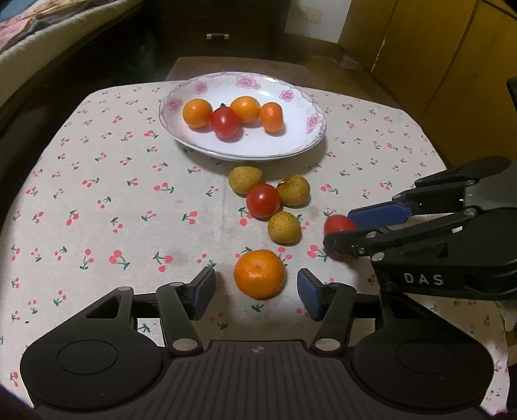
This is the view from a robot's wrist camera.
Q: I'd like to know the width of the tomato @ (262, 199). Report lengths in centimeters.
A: 2.8 cm
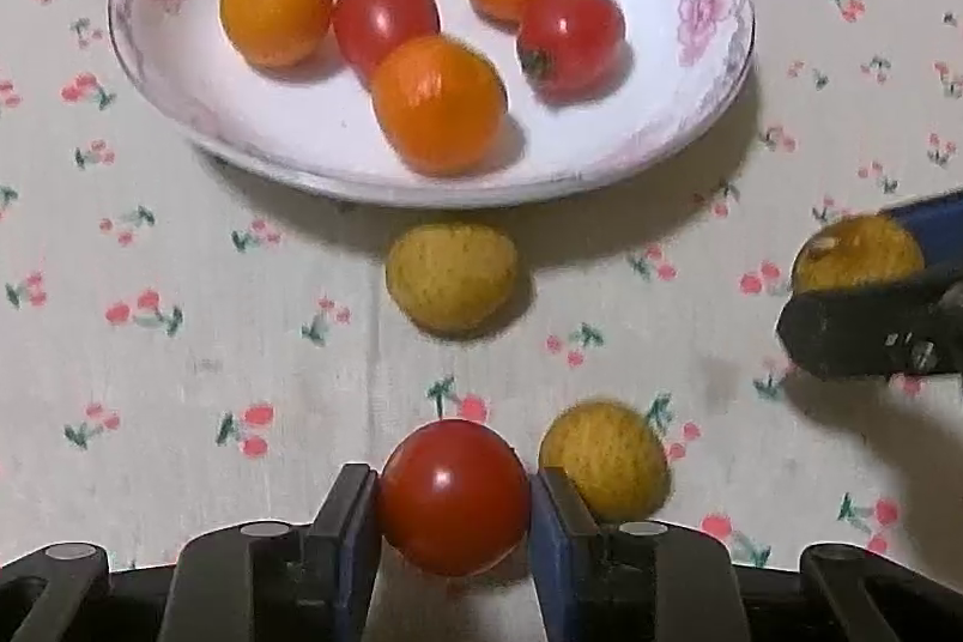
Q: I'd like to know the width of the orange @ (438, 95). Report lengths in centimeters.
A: 3.1 cm
